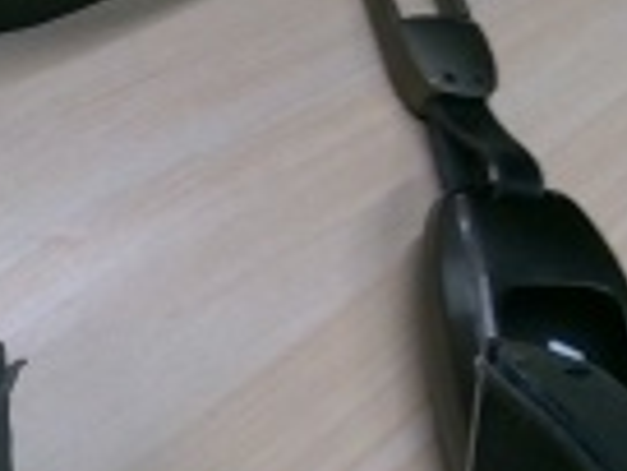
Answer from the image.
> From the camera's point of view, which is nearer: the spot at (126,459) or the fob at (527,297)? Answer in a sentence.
The nearer to the camera, of the spot at (126,459) and the fob at (527,297), is the spot at (126,459).
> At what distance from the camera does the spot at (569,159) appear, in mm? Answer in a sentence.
The camera is separated from the spot at (569,159) by 226 mm.
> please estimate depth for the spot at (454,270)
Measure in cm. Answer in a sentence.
In camera coordinates, the spot at (454,270) has a depth of 17.9 cm.
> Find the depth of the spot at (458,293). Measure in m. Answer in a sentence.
The z-distance from the camera to the spot at (458,293) is 0.177 m.
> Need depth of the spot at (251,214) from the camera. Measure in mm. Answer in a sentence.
The camera sees the spot at (251,214) at a depth of 186 mm.
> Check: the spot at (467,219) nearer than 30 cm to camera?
yes
